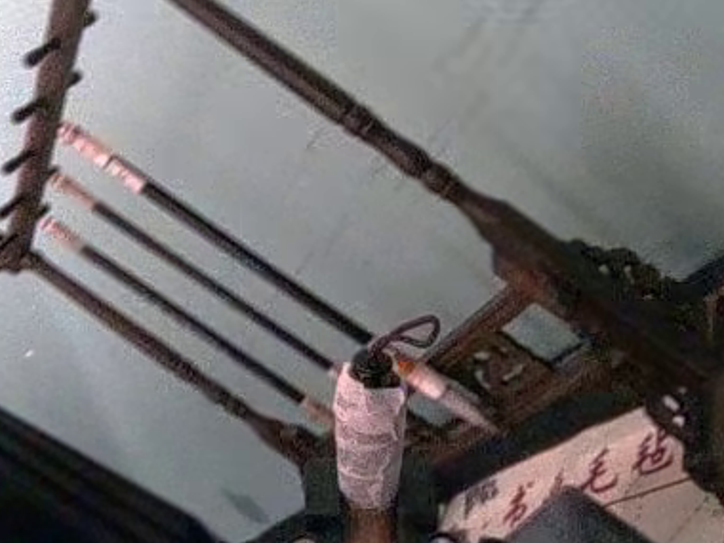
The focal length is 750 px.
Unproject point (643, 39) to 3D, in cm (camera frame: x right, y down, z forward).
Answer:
(13.1, -10.9, 35.0)

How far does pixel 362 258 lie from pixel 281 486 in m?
0.43

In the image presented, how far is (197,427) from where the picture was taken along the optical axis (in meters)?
0.84

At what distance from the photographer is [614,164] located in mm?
404

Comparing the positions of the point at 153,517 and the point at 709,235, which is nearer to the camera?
the point at 709,235

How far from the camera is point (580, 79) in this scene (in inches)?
14.78

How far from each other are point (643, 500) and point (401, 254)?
23.0cm

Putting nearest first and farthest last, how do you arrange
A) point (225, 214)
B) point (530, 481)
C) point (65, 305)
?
point (530, 481), point (225, 214), point (65, 305)

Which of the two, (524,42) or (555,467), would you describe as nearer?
(524,42)

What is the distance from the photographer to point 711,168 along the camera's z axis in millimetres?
384

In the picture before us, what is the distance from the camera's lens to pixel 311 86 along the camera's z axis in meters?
0.30

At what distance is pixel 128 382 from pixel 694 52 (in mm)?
672

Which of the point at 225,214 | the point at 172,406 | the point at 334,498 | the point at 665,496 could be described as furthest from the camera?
the point at 172,406

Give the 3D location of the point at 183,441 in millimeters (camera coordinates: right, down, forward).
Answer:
(-209, 198, 878)

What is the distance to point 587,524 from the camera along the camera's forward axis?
0.888 ft

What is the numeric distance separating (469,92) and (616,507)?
0.723ft

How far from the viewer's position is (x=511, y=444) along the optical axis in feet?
1.61

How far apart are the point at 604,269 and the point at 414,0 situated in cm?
16.5

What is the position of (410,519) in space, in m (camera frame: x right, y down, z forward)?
(0.009, 0.048, 0.148)

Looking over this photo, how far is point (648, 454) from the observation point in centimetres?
36.1

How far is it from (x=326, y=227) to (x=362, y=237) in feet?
0.09

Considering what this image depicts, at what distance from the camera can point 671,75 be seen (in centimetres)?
35.7

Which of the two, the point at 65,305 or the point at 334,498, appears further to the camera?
the point at 65,305
